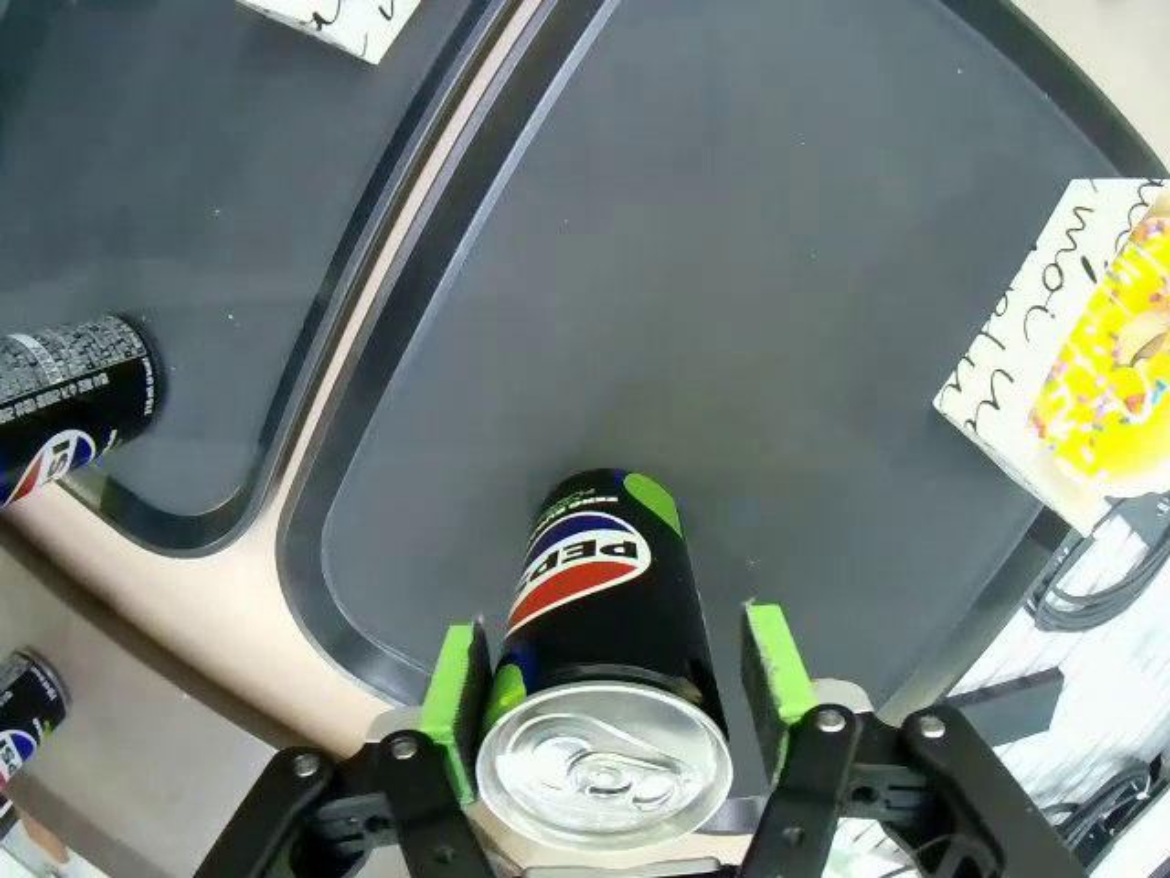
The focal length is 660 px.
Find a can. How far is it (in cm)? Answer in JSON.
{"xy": [604, 750], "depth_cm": 11.4}
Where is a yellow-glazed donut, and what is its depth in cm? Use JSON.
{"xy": [1103, 410], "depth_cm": 14.7}
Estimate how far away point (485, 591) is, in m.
0.24
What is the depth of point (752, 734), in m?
0.26
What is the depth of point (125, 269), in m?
0.20
